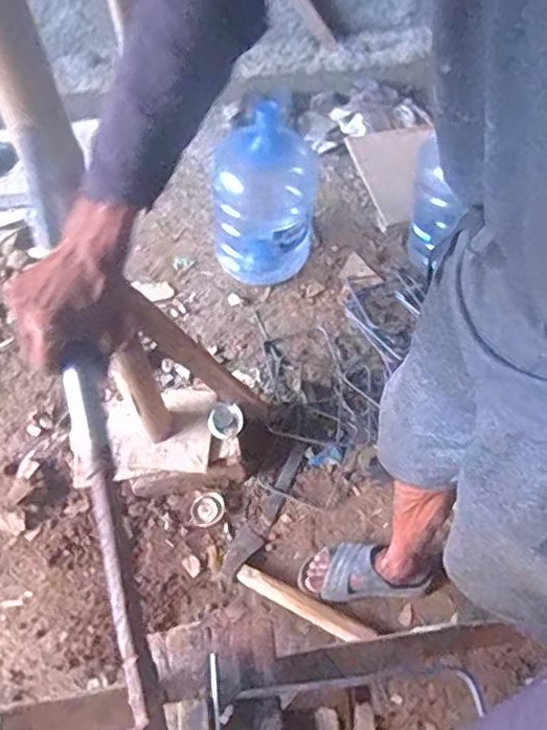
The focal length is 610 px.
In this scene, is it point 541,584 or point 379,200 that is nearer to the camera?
point 541,584

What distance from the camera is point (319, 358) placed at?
1.666 m

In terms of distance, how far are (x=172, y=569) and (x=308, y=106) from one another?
1.658m

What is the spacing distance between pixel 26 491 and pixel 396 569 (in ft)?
2.738

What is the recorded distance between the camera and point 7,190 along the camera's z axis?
1.924 m

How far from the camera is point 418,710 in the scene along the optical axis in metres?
1.184

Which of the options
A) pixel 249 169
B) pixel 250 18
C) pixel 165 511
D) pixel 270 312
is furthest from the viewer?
pixel 270 312

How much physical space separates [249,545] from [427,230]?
102.9cm

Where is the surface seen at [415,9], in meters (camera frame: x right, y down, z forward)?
(0.516, -1.288, 2.194)

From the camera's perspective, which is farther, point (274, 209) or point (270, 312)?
point (270, 312)

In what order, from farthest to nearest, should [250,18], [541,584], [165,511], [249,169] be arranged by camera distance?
[249,169], [165,511], [541,584], [250,18]

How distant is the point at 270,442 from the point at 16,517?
1.960 feet

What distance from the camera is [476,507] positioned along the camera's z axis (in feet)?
2.292

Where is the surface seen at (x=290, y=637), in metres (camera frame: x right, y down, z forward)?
(0.034, 0.548, 1.239)

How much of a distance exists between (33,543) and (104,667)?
1.045 feet

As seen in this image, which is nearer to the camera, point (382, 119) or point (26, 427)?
point (26, 427)

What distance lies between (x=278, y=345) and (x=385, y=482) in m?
0.480

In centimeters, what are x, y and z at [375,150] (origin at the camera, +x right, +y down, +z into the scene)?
(36.6, -76.8, 216.7)

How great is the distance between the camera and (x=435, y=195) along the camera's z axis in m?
1.751

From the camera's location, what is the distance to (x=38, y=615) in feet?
4.119

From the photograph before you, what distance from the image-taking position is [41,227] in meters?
1.924

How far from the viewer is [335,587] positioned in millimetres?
1287

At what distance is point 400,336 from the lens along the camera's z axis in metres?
1.717
